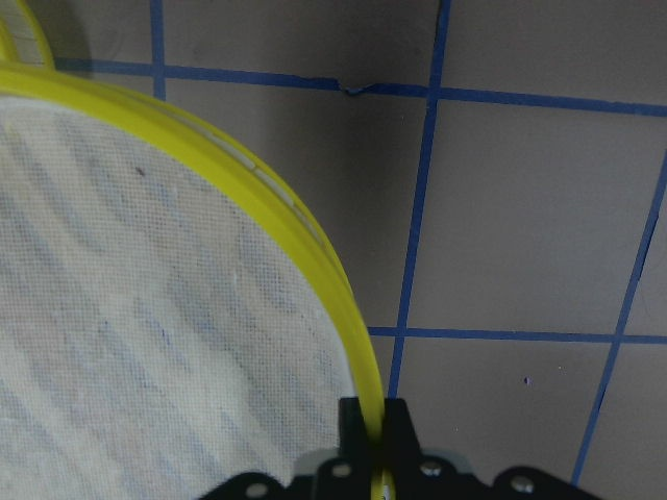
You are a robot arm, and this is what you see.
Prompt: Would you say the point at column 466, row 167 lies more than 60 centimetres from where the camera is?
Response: No.

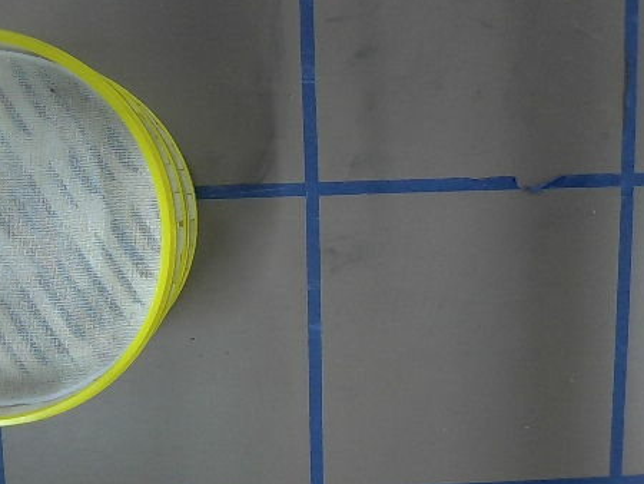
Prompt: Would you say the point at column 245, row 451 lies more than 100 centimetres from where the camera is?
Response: No.

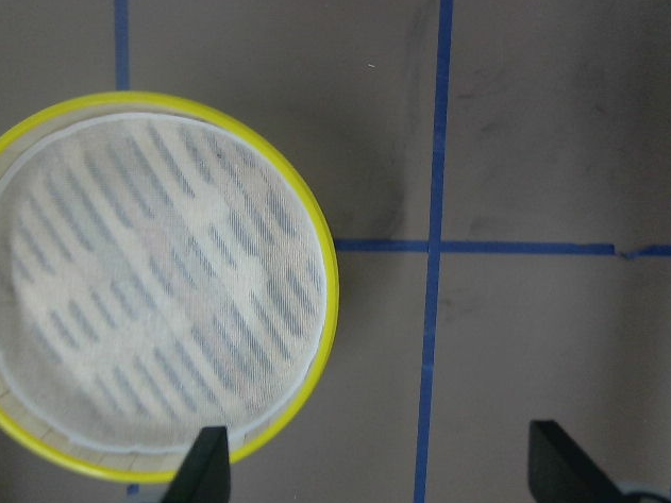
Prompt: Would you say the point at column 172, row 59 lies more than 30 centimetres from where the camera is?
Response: Yes.

